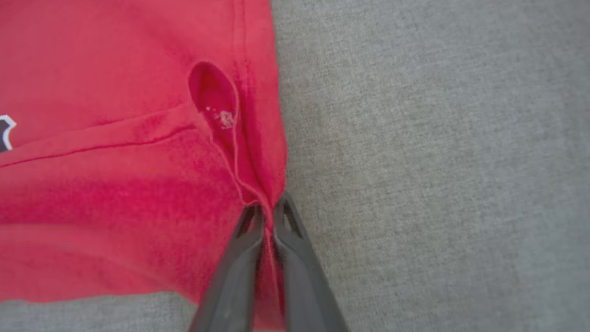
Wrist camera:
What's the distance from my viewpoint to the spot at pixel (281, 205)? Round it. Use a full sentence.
From the viewpoint of this photo, the spot at pixel (281, 205) is 9 centimetres away.
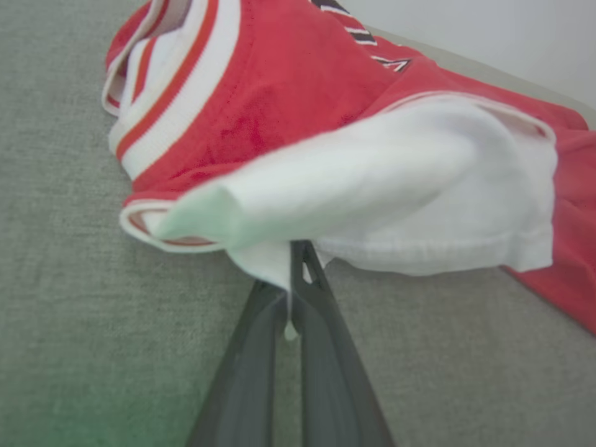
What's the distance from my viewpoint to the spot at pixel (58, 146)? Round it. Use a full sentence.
From the viewpoint of this photo, the spot at pixel (58, 146) is 11 centimetres away.
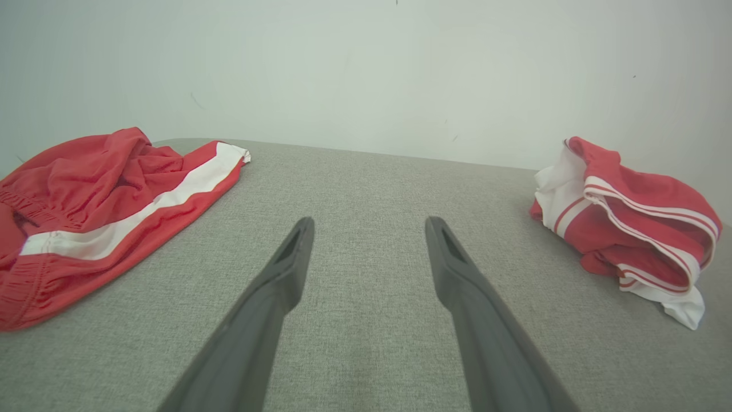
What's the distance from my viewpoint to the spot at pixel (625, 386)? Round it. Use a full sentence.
From the viewpoint of this photo, the spot at pixel (625, 386) is 19 centimetres away.
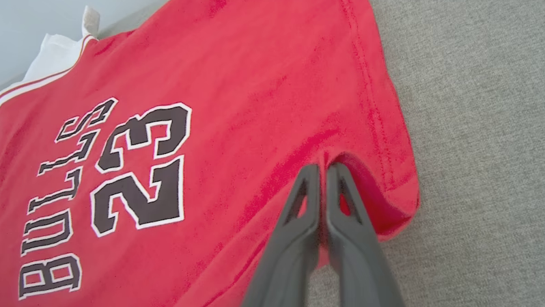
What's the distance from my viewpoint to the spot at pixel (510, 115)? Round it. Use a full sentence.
From the viewpoint of this photo, the spot at pixel (510, 115) is 15 centimetres away.
